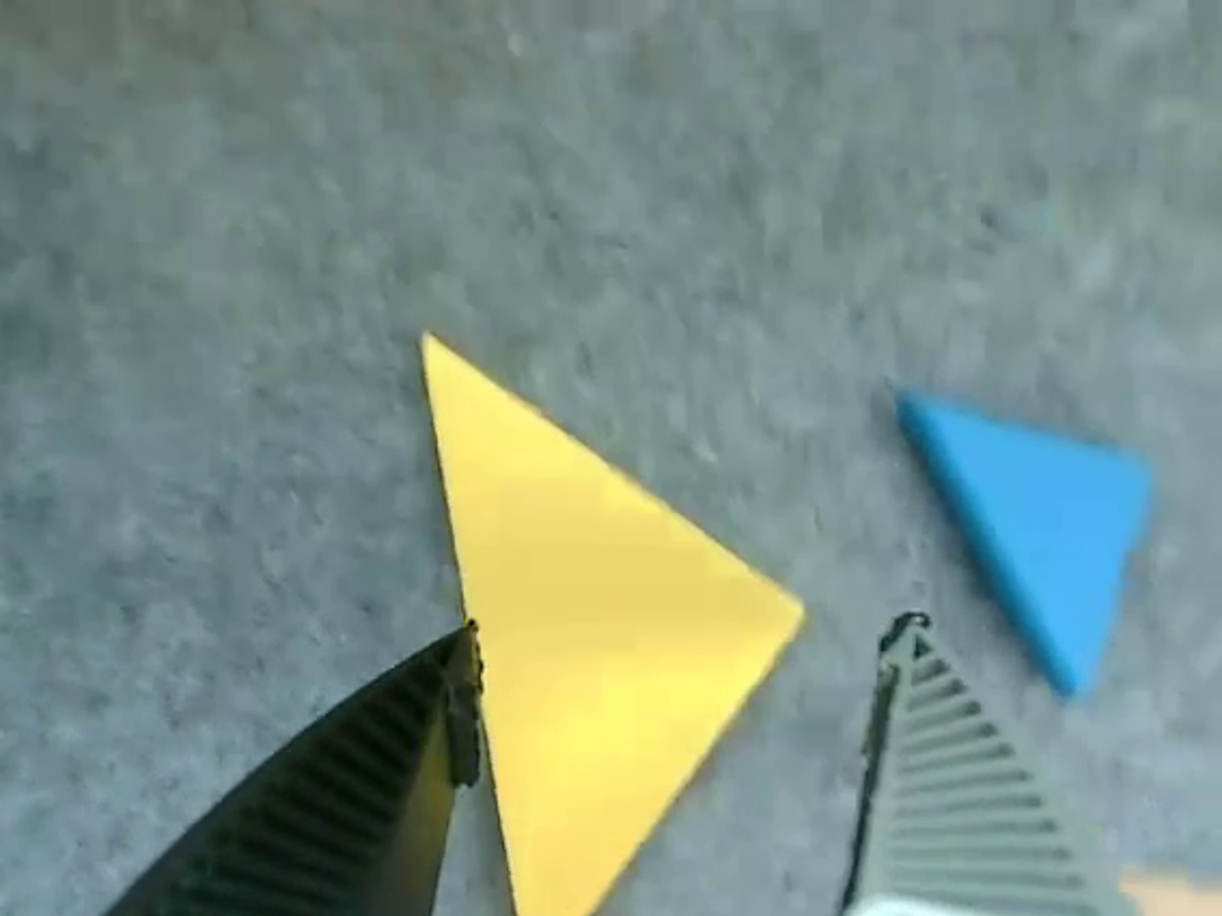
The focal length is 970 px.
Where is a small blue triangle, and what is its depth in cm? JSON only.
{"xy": [1052, 507], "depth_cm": 13.8}
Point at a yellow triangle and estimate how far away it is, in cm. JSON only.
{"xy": [630, 632], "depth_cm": 15.1}
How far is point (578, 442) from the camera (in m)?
0.151
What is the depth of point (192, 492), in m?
0.156
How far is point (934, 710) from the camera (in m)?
0.102
